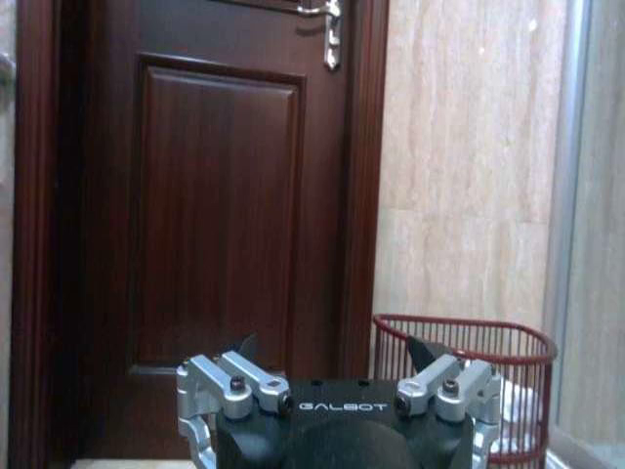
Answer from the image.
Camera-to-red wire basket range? about 57.8 cm
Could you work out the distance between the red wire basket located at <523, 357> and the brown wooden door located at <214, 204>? about 75.6 cm
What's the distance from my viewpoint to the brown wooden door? about 86.8 cm
